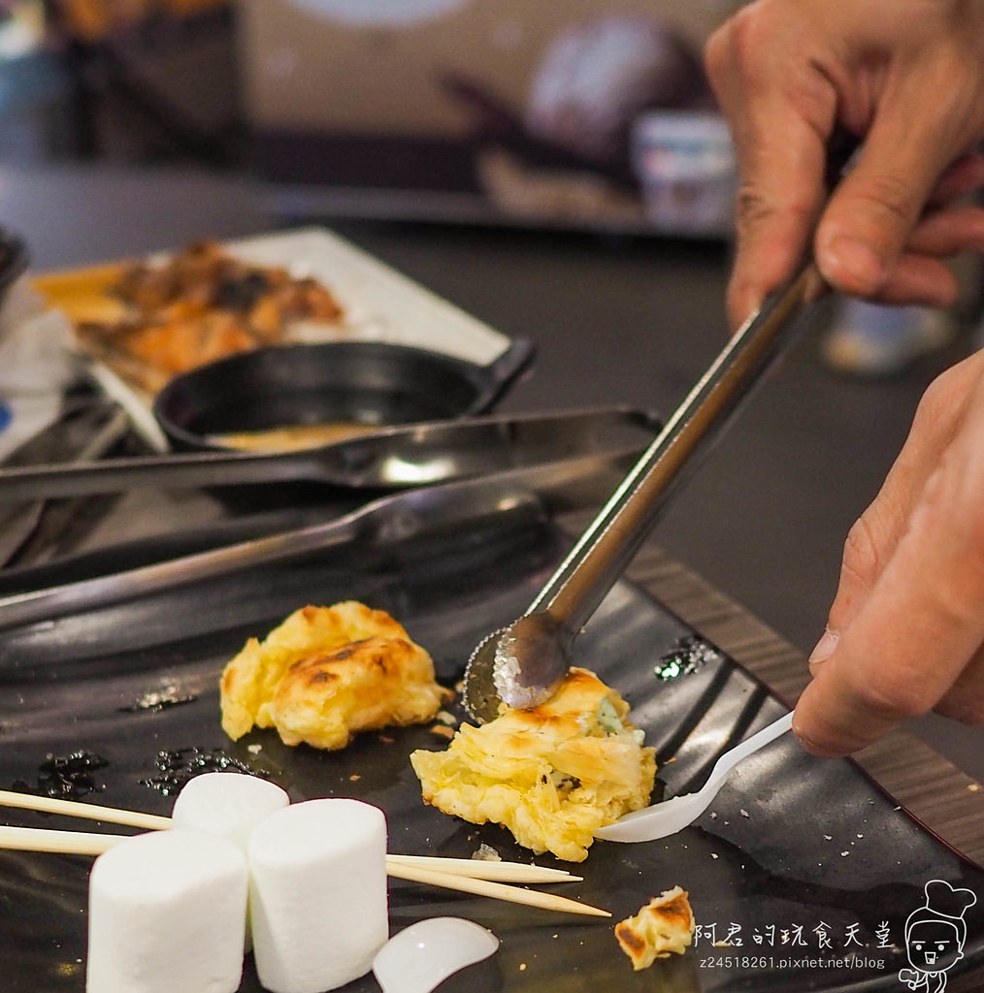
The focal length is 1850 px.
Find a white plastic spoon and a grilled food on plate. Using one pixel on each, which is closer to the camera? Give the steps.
White plastic spoon: pixel (690, 802), depth ≈ 38.5 cm
Grilled food on plate: pixel (192, 313), depth ≈ 69.9 cm
Comparison: 38.5 < 69.9
Closer to the camera: white plastic spoon
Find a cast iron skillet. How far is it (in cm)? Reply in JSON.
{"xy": [329, 389], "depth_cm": 59.8}
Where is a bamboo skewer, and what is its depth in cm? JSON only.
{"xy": [494, 891], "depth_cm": 36.9}
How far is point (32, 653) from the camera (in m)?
0.45
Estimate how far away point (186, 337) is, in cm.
66.1
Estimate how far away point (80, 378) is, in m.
0.62
